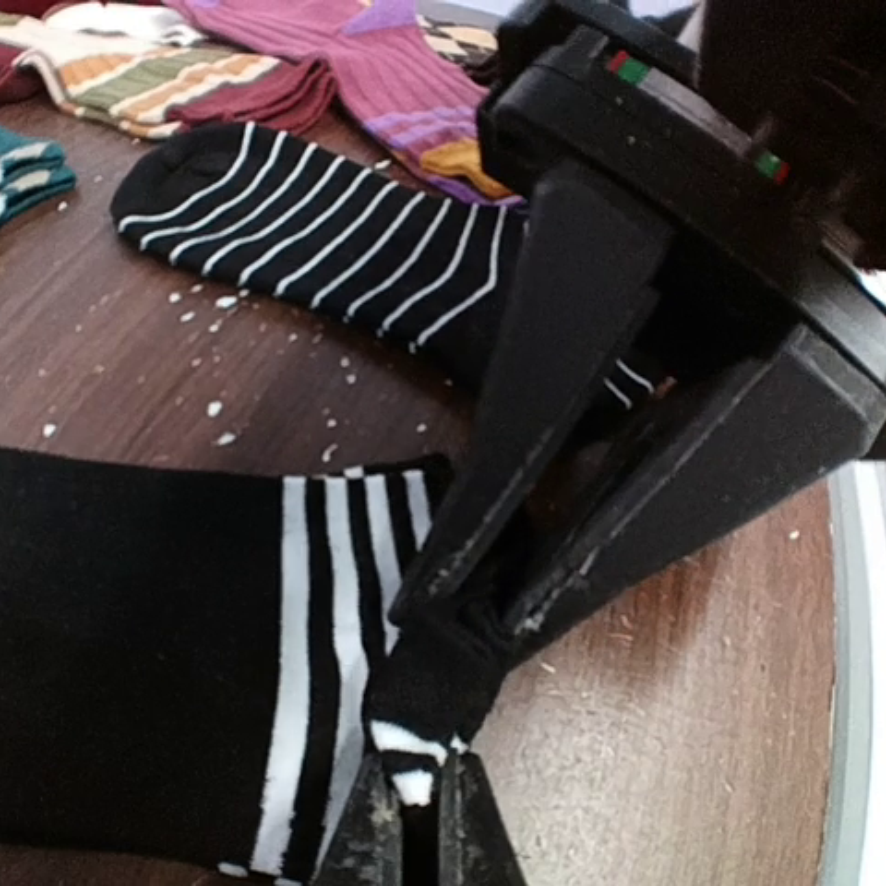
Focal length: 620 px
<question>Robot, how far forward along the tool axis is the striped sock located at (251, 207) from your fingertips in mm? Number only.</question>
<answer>140</answer>
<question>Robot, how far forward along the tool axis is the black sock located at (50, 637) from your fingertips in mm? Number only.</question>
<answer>12</answer>
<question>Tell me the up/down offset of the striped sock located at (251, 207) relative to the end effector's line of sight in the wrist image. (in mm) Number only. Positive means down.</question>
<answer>-83</answer>
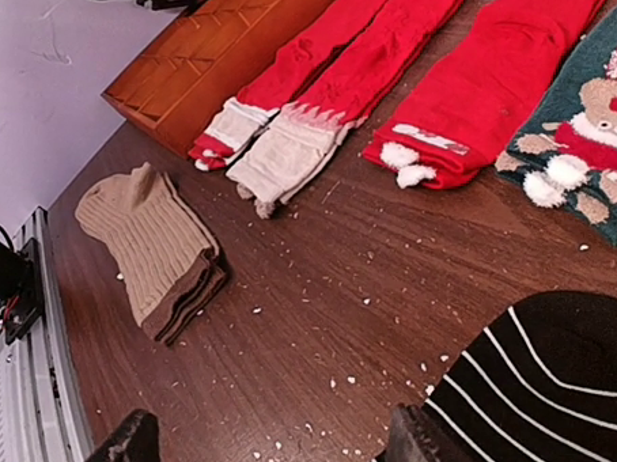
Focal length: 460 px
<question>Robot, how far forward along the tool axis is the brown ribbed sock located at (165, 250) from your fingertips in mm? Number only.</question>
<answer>249</answer>
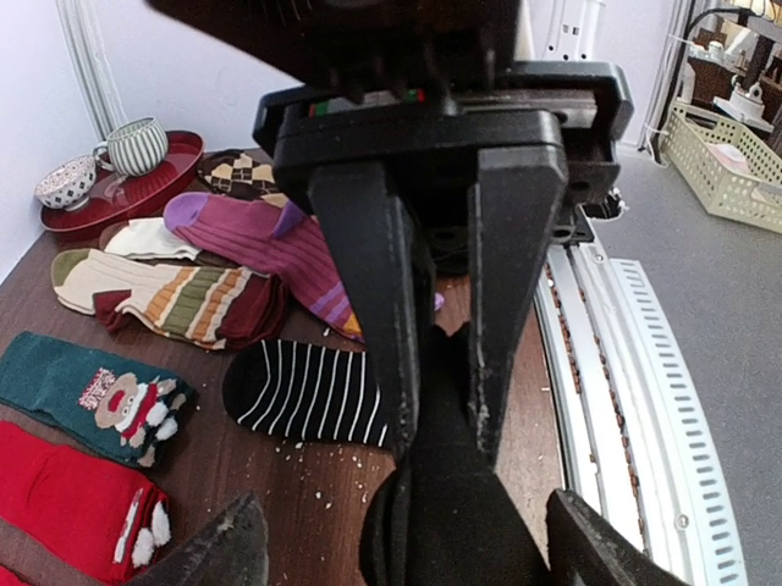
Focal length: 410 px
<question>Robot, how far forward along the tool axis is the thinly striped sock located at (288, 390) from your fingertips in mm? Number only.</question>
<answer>179</answer>
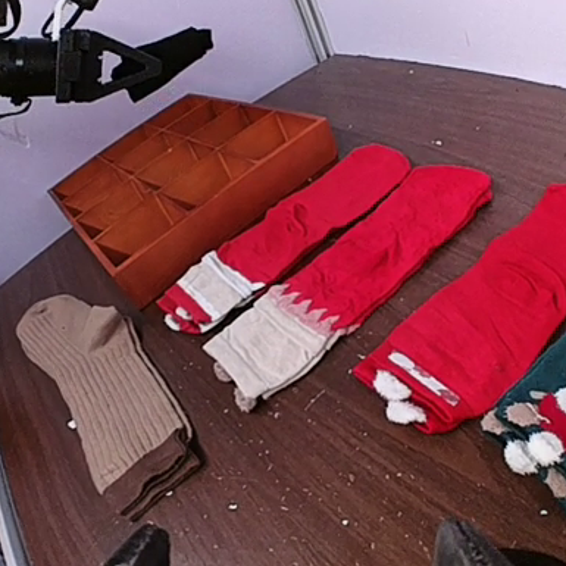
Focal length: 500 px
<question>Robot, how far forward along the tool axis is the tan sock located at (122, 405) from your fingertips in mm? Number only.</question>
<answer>239</answer>
